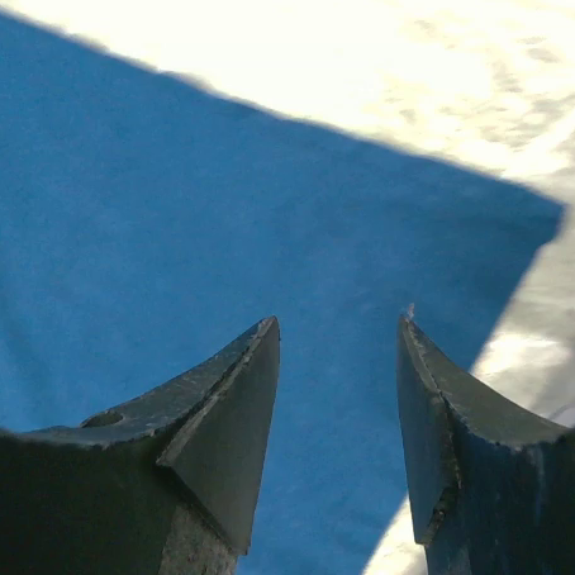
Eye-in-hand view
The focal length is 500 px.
Input: The gripper must shift which way to line up with the blue cloth at (133,214), left or right?
Output: left
Input: How far must the end effector move forward until its tips are level with the blue cloth at (133,214) in cm? Leave out the unit.
Output: 9.2
